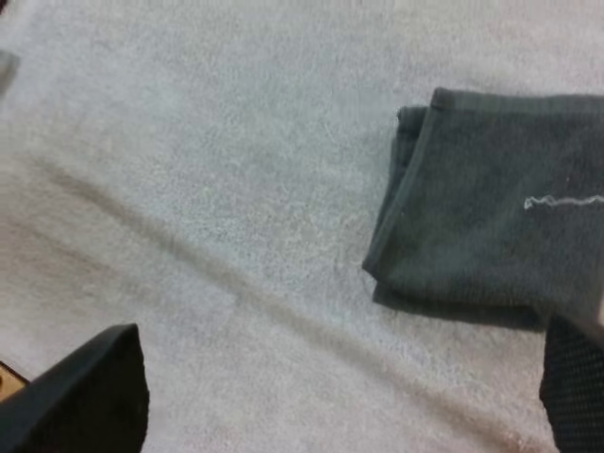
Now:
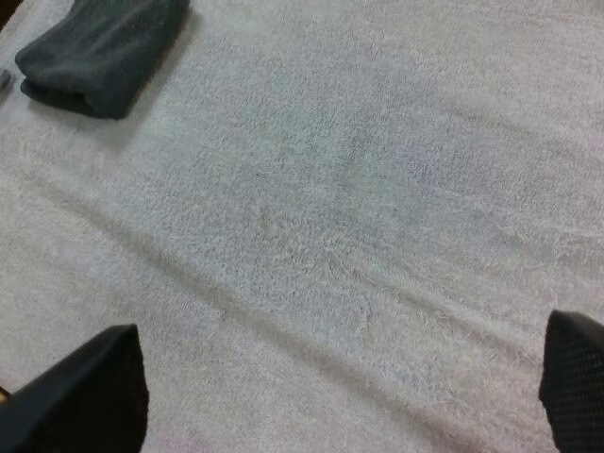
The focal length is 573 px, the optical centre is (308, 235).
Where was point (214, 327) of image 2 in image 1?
[229, 313]
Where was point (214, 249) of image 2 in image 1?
[226, 233]
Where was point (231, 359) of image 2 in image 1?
[247, 344]
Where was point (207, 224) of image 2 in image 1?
[218, 207]
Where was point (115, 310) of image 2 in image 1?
[130, 297]
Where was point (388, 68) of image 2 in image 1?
[400, 38]
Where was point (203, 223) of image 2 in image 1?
[214, 206]
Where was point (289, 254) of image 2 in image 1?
[302, 236]
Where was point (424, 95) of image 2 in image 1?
[438, 66]
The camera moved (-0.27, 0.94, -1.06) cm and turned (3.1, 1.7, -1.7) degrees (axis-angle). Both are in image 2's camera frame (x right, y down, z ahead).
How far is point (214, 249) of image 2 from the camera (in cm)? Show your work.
Same point in image 1: (226, 233)
Lens distortion: small
Without the rotation = (226, 233) rotated by (-3.1, -1.7, 1.7) degrees = (208, 261)
Disparity in y = 261 - 249 = 12 px
Pixels from centre = 261 - 235 = 26 px
Depth = (focal length * move down - pixels from centre * move ahead) / disparity = (573 * 0.94 - 26 * (-1.06)) / 12 = (538.62 - (-27.56)) / 12 = 566.18 / 12 = 47.2 cm
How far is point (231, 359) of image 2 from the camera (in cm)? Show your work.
Same point in image 1: (247, 344)
Lens distortion: small
Without the rotation = (247, 344) rotated by (-3.1, -1.7, 1.7) degrees = (225, 375)
Disparity in y = 375 - 359 = 16 px
Pixels from centre = 375 - 235 = 140 px
Depth = (focal length * move down - pixels from centre * move ahead) / disparity = (573 * 0.94 - 140 * (-1.06)) / 16 = (538.62 - (-148.4)) / 16 = 687.02 / 16 = 42.9 cm
